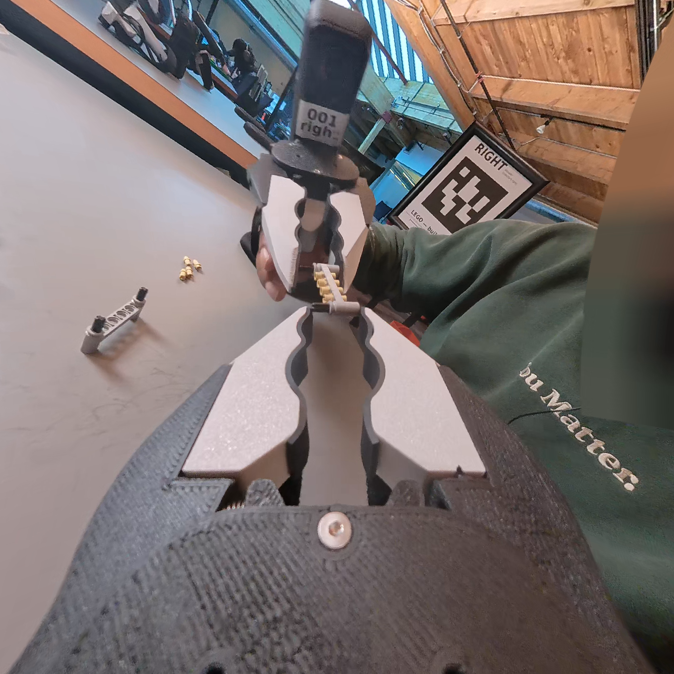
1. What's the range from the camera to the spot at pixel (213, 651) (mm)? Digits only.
38
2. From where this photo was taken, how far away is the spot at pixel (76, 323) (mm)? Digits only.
162
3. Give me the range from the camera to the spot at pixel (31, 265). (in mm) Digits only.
170
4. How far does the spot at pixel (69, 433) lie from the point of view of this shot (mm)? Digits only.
126
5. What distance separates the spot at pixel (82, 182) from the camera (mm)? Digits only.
260
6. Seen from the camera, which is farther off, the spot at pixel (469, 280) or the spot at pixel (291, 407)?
spot at pixel (469, 280)
